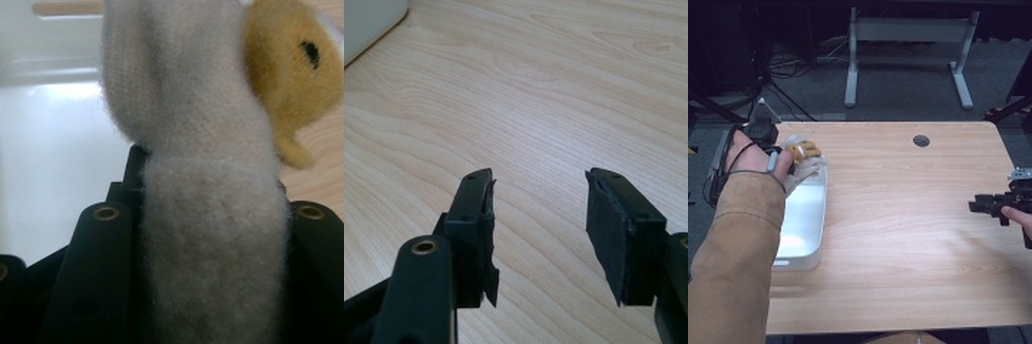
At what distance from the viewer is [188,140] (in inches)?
2.91

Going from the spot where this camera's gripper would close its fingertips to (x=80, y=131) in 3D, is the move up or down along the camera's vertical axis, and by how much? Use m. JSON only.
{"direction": "up", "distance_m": 0.034}

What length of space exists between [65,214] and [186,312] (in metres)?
0.24

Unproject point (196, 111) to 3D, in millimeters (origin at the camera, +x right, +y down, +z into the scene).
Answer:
(6, -15, 75)

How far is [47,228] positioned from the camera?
0.28 m

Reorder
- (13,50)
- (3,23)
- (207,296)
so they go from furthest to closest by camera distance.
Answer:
1. (13,50)
2. (3,23)
3. (207,296)

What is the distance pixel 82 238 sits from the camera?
0.07 meters

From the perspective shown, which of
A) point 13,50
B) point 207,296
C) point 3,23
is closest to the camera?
point 207,296

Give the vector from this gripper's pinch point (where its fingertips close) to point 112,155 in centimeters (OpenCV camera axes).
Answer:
(-6.0, -1.1, 18.9)

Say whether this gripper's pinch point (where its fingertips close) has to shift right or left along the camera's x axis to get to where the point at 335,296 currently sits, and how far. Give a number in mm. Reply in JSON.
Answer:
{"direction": "right", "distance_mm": 25}

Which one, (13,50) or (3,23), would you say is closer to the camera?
(3,23)

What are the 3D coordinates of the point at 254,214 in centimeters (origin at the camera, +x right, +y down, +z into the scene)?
(1.8, 0.9, 6.8)

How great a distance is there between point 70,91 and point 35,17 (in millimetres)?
69

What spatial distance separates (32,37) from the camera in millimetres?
270

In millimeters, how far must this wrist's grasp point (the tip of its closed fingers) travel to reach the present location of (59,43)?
236

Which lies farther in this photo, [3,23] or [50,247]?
[50,247]

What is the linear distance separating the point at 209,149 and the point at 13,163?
0.844 ft

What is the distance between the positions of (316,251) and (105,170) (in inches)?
9.75

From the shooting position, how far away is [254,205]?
0.226 feet

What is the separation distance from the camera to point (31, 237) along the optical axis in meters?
0.28

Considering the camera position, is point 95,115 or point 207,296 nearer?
point 207,296

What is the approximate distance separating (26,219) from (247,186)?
258 millimetres

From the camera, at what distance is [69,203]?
0.28m

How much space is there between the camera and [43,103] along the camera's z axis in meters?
0.29

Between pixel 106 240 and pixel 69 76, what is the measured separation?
265 millimetres

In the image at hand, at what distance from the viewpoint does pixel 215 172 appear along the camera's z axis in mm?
70

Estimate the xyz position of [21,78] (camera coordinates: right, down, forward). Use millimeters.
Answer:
(-142, -88, 288)
